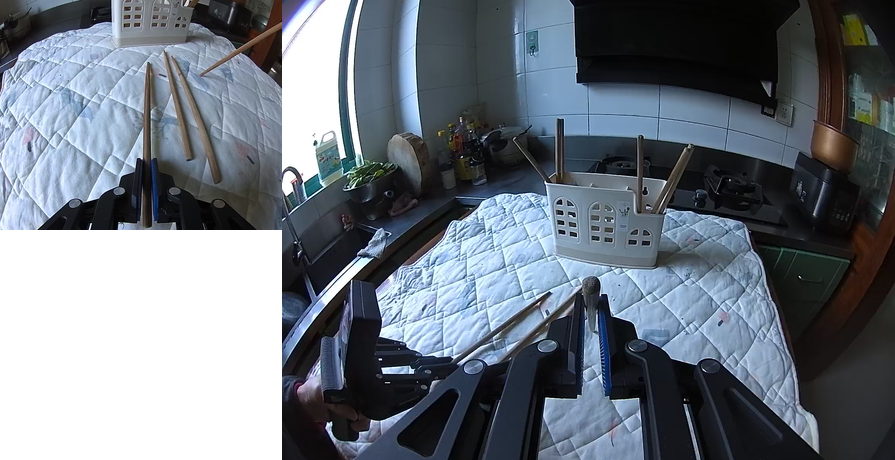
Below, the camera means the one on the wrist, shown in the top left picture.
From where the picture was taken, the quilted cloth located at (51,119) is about 16.3 cm away.
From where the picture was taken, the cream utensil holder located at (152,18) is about 26.3 cm away.
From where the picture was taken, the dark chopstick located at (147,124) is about 15.3 cm away.
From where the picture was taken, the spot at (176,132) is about 15.8 cm away.
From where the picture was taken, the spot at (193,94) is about 20.2 cm away.
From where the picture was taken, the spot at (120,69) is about 23.6 cm away.
